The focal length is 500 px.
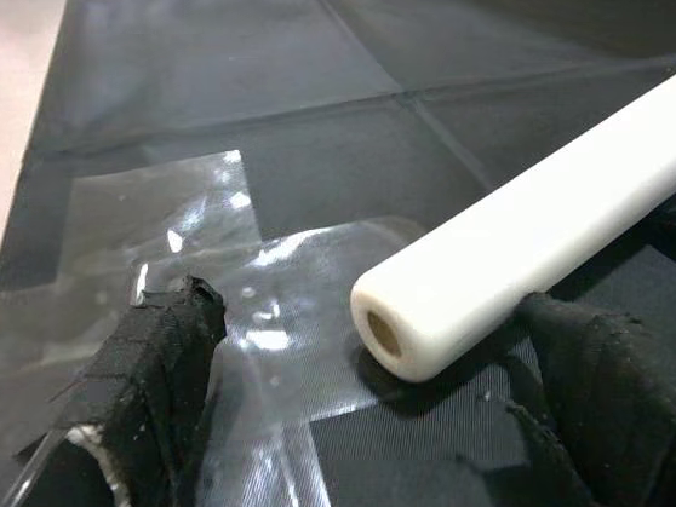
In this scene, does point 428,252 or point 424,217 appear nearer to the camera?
point 428,252

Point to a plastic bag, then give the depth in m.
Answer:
(194,259), 0.162 m

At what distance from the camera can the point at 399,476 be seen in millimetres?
106

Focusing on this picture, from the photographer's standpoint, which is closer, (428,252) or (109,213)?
(428,252)

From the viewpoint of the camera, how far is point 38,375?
0.13 m

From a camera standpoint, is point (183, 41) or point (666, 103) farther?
point (183, 41)

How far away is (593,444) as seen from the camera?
0.253ft

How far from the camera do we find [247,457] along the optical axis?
108 mm

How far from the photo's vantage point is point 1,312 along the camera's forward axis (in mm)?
144

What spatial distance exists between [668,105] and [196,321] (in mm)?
154

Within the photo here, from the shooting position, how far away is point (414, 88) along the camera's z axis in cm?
24.4

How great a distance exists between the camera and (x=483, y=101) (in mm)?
236

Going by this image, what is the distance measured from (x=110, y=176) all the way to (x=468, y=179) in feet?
0.46

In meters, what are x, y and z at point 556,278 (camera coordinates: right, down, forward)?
(0.052, 0.006, 0.117)

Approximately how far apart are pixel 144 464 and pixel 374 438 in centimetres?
5.8

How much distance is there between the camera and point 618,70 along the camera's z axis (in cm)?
25.7

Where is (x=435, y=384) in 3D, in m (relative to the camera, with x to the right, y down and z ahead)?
(0.024, 0.032, 0.122)

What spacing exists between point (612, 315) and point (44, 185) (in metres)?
0.20
